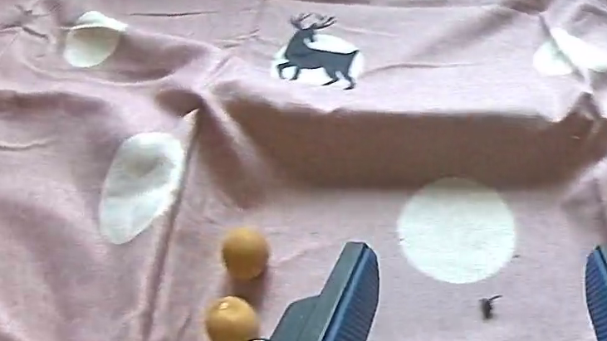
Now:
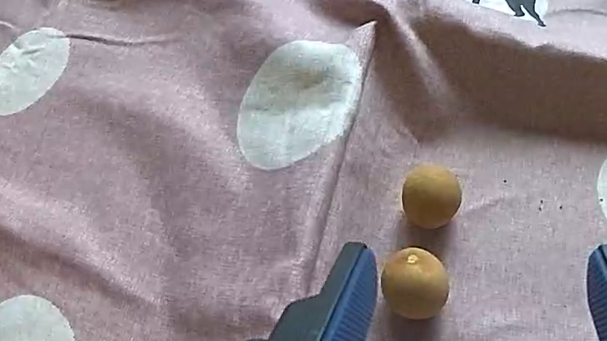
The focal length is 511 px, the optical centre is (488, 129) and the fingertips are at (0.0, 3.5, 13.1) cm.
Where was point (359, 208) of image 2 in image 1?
[191, 267]
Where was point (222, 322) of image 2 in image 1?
out of view
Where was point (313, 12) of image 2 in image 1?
[156, 106]
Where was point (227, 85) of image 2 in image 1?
[92, 177]
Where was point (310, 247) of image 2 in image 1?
[145, 301]
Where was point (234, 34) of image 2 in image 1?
[95, 132]
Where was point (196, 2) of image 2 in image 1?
[66, 107]
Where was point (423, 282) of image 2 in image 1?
[230, 323]
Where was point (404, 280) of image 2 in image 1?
[217, 322]
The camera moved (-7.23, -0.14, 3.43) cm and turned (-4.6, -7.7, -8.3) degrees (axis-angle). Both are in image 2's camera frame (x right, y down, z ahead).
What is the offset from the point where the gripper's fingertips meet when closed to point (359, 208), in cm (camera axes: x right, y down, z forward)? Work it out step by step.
In image 1: (191, 267)
Lens distortion: too large to triangulate
Depth ≈ 20.5 cm
Right of the camera ≈ -5.3 cm
Down from the camera ≈ 3.3 cm
Offset = (right, down, depth) − fingertips = (-5.3, 3.3, 20.5) − (0.0, 3.5, 13.1) = (-5.3, -0.2, 7.4) cm
Between the fingers? no
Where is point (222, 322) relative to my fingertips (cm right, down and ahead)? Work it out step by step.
In image 1: out of view, so can't triangulate
Depth ≈ 15.5 cm
Right of the camera ≈ -9.5 cm
Down from the camera ≈ 6.9 cm
Offset = (right, down, depth) − fingertips = (-9.5, 6.9, 15.5) − (0.0, 3.5, 13.1) = (-9.5, 3.4, 2.4) cm
Between the fingers? no
